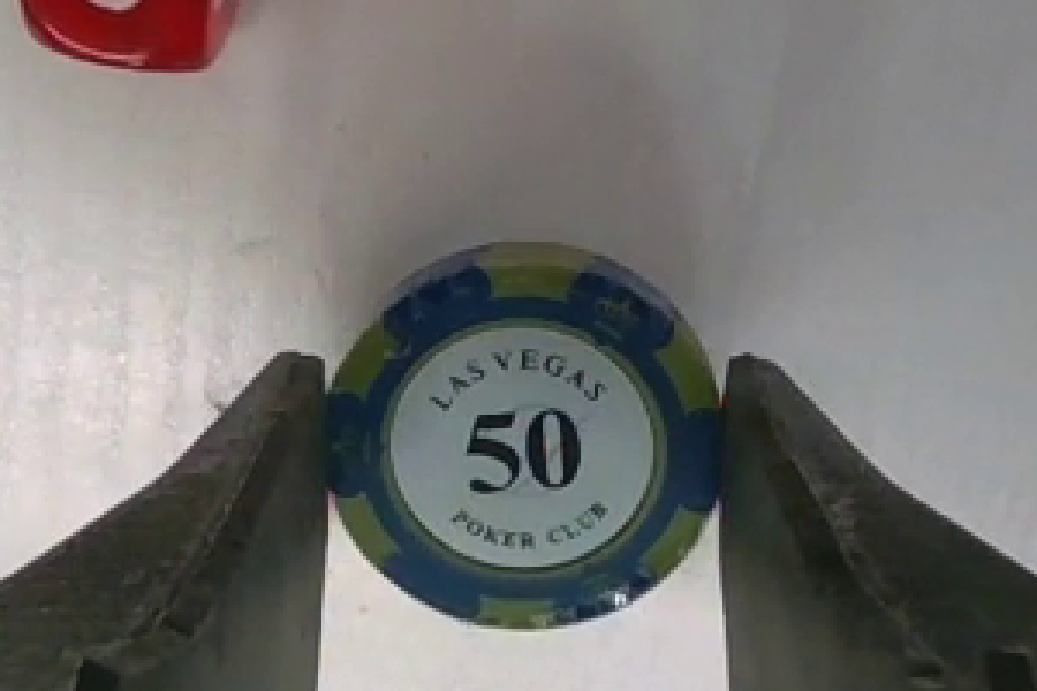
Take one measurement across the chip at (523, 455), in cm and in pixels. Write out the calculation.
True span ≈ 3.9 cm
Edge pixels: (523, 247), (523, 627)
Span in pixels = 627 − 247 = 380 px
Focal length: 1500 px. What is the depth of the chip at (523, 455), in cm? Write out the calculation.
Depth = focal length × true span ÷ span in pixels = 1500 × 3.9 ÷ 380 = 15.4 cm
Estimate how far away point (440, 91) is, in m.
0.155
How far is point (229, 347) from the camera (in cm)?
16.2
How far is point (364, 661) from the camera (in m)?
0.173
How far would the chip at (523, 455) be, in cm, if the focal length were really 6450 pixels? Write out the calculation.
Depth = focal length × true span ÷ span in pixels = 6450 × 3.9 ÷ 380 = 66.2 cm
